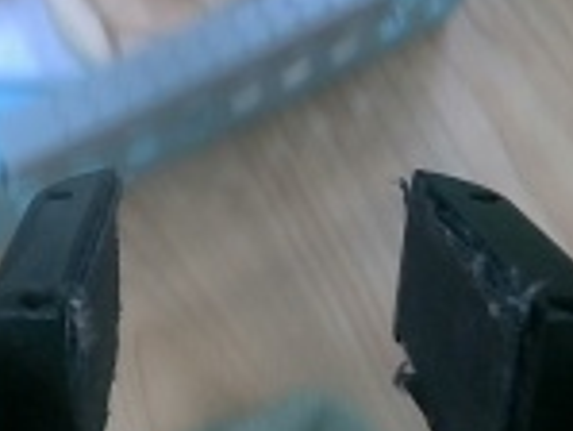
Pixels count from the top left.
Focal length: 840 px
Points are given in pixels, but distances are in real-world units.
1. Based on this photo, what's the distance between point (309, 109) and point (159, 344)?
7.9 cm
2. What depth does the camera see point (367, 9) at?
16.4 cm
3. So how far away from us is point (309, 109) in this picture?
24.0 cm
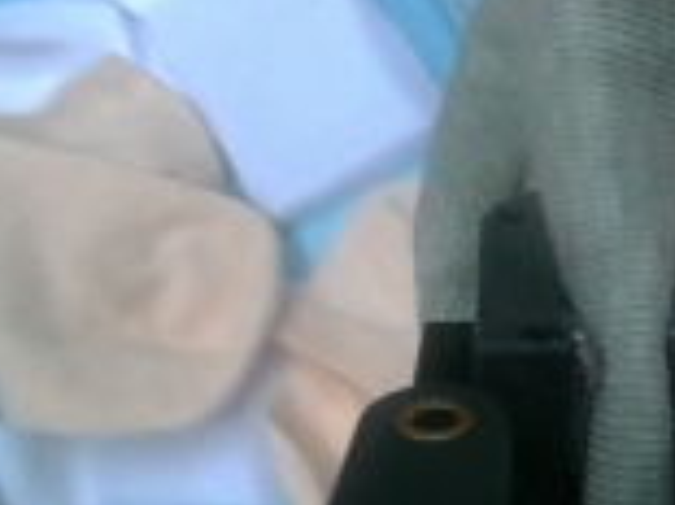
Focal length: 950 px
4. Based on this photo, what's the distance between point (237, 489) and point (633, 389)?
20.8 cm
5. What depth does the camera see point (633, 389) at?
7.7 cm
6. So how far away from us is point (359, 154) in this picture?
30.1 cm
